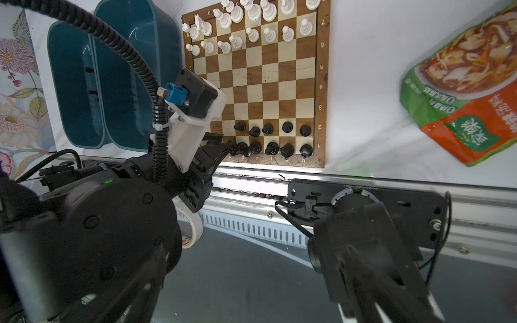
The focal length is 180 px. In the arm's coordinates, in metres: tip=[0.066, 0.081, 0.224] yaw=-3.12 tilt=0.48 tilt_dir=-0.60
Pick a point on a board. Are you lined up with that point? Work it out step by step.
Board: pixel (268, 92)
Going straight down, the gripper lands at: (301, 163)
Error right in the picture ≈ -0.054 m
Error up in the picture ≈ 0.099 m
Picture right, in the arm's axes = (cos(yaw), sin(yaw)) = (cos(-3.12), sin(-3.12)) = (-1.000, -0.022)
Picture up, in the arm's axes = (-sin(yaw), cos(yaw)) = (0.022, -1.000)
Move = error right × picture right + error up × picture up = -0.054 × (-1.000, -0.022) + 0.099 × (0.022, -1.000) = (0.056, -0.098) m
Target = tip + move = (0.066, 0.081) + (0.056, -0.098) = (0.122, -0.017) m
Distance to move = √(0.056² + (-0.098)²) = 0.113 m
Lined up (within 0.02 m)? 0.113 ≥ 0.02, so no
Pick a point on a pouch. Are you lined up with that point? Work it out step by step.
Pouch: pixel (464, 112)
Going straight down, the gripper lands at: (301, 163)
Error right in the picture ≈ 0.171 m
Error up in the picture ≈ 0.069 m
Picture right, in the arm's axes = (cos(yaw), sin(yaw)) = (cos(-3.12), sin(-3.12)) = (-1.000, -0.022)
Picture up, in the arm's axes = (-sin(yaw), cos(yaw)) = (0.022, -1.000)
Move = error right × picture right + error up × picture up = 0.171 × (-1.000, -0.022) + 0.069 × (0.022, -1.000) = (-0.169, -0.073) m
Target = tip + move = (0.066, 0.081) + (-0.169, -0.073) = (-0.103, 0.008) m
Distance to move = √((-0.169)² + (-0.073)²) = 0.184 m
Lined up (within 0.02 m)? 0.184 ≥ 0.02, so no
